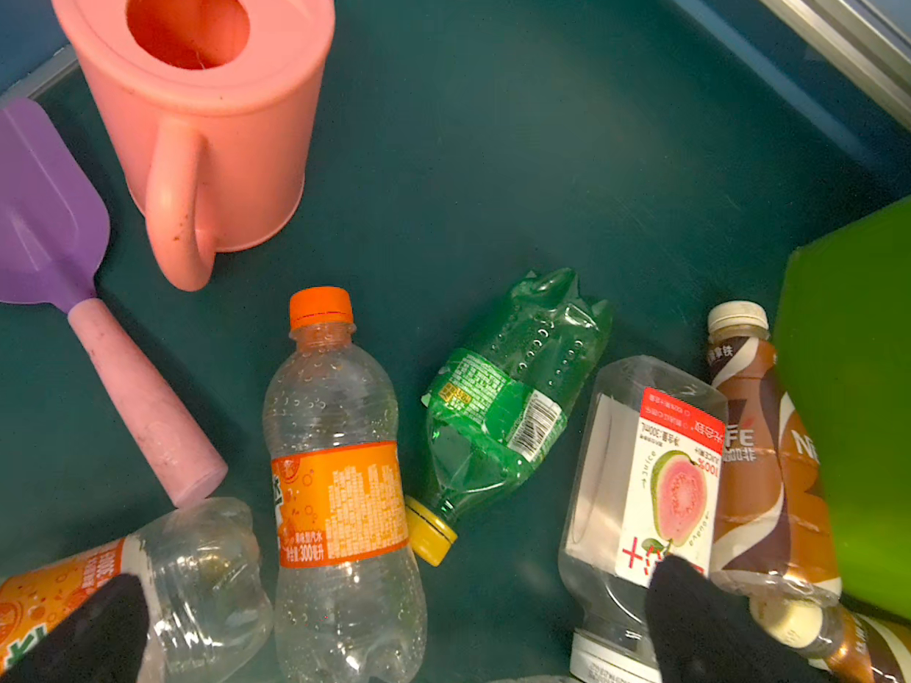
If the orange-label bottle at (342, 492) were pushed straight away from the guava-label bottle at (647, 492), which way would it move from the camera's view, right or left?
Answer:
left
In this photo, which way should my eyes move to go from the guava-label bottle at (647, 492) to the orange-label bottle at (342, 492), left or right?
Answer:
left
